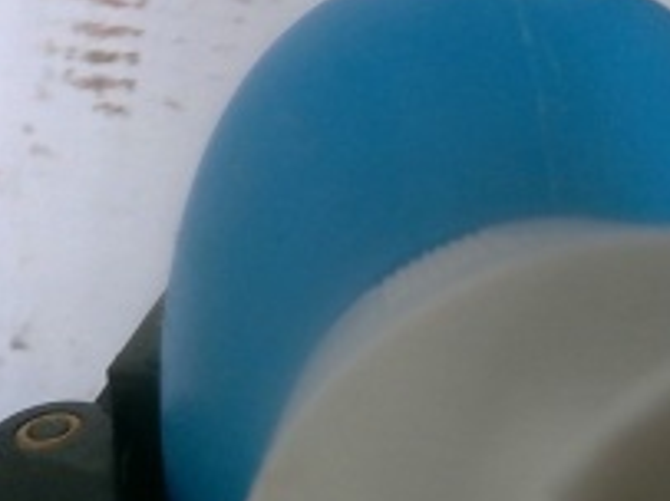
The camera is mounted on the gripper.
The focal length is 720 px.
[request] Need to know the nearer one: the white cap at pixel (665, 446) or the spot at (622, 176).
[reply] white cap at pixel (665, 446)
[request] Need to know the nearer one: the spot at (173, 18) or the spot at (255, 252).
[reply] spot at (255, 252)
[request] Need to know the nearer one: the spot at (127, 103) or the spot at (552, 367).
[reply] spot at (552, 367)
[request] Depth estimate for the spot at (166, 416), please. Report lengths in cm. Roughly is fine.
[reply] 9
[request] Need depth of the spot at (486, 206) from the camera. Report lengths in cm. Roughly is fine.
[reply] 8
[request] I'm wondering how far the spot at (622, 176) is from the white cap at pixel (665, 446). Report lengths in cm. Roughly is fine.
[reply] 3
